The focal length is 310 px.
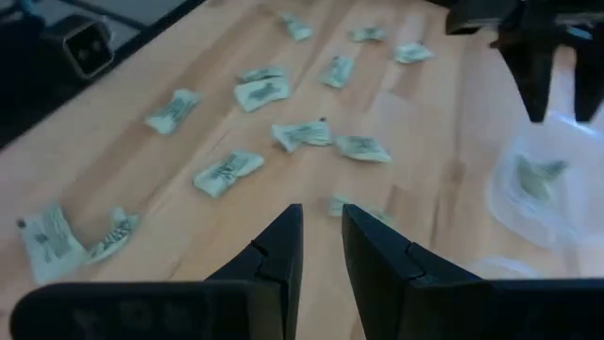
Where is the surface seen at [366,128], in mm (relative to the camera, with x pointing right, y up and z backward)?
(71, 41, -326)

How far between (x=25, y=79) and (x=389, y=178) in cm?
36.7

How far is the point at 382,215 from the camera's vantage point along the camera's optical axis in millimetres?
265

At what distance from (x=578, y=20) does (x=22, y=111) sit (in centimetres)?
47.2

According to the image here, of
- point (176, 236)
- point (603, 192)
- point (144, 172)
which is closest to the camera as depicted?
point (176, 236)

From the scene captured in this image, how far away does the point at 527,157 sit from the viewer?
1.085ft

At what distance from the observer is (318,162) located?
29.2cm

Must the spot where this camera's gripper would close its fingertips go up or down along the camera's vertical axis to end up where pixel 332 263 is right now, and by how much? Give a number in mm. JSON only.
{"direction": "down", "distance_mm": 55}

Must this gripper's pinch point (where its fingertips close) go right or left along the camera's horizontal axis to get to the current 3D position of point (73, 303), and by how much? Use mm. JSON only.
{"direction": "left", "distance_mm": 37}

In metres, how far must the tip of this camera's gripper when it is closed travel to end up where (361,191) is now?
0.18

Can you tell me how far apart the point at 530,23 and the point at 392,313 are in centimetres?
25.7

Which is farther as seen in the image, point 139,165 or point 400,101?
point 400,101

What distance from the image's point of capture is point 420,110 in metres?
0.35

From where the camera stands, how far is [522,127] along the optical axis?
0.36 meters

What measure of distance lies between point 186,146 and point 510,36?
284 millimetres

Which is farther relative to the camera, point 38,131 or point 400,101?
point 400,101

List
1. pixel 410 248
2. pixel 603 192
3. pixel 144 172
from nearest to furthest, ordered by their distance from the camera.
pixel 410 248, pixel 144 172, pixel 603 192

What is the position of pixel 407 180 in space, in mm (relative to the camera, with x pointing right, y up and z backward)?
(103, -12, -294)

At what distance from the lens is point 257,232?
24.3cm

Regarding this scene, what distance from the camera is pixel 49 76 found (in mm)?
304

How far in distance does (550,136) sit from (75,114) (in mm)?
511

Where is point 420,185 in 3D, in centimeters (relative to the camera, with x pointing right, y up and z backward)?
(11.5, -1.7, -29.2)

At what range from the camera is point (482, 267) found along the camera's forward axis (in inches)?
9.88

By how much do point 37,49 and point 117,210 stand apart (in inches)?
8.95

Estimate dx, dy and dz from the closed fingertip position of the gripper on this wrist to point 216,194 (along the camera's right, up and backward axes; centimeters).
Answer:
(-7.8, -0.3, -14.2)

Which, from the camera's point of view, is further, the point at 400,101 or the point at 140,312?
the point at 400,101

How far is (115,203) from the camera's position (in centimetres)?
24.1
